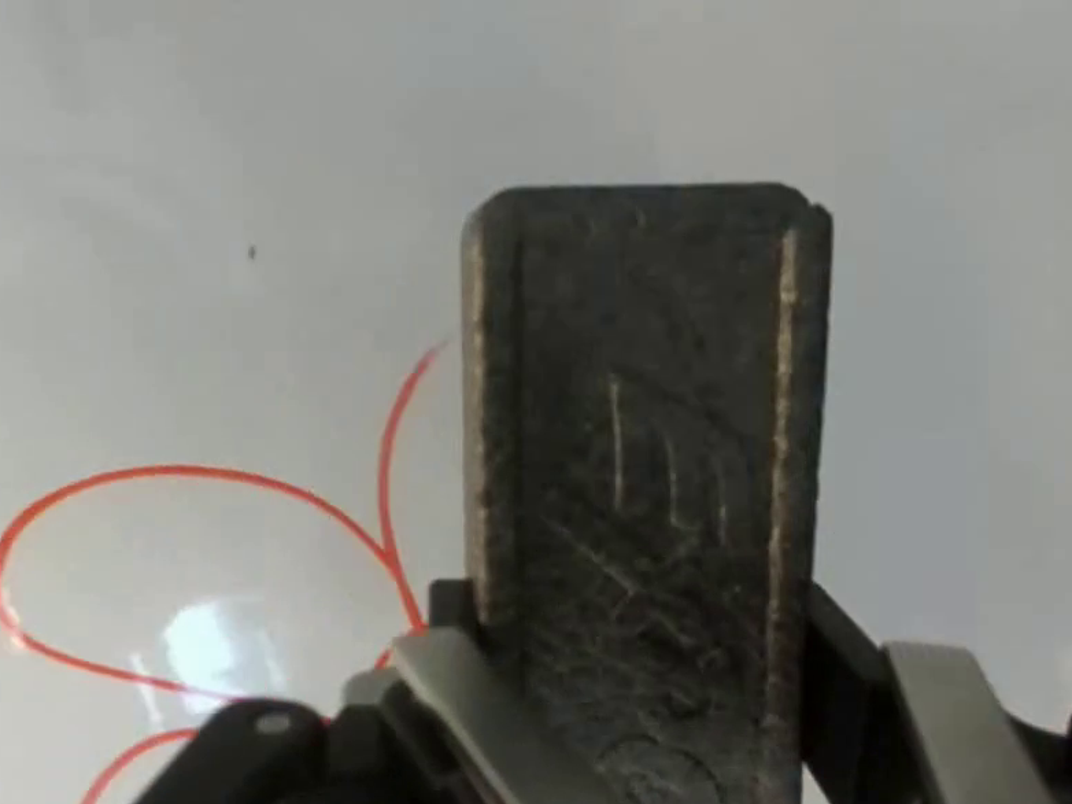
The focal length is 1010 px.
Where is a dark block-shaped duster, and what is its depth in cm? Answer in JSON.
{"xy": [646, 413], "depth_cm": 13.9}
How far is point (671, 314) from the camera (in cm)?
13.6
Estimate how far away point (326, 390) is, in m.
0.256
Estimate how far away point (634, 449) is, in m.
0.140
